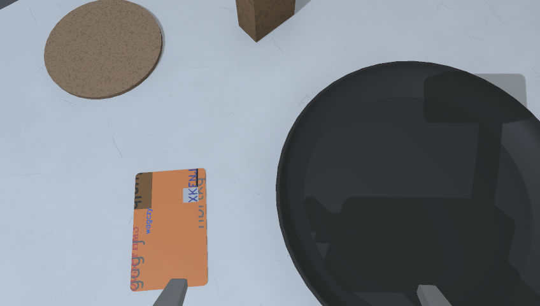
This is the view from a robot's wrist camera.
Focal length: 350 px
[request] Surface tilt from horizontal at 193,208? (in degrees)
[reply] 0 degrees
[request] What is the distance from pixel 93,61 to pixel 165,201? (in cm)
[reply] 14.1 centimetres
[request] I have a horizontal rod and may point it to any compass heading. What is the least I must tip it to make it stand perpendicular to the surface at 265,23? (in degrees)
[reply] 0 degrees
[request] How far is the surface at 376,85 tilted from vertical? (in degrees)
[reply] 55 degrees
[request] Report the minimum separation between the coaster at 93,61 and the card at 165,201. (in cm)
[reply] 7.3 centimetres
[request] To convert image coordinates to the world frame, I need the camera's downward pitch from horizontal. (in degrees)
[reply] 71 degrees
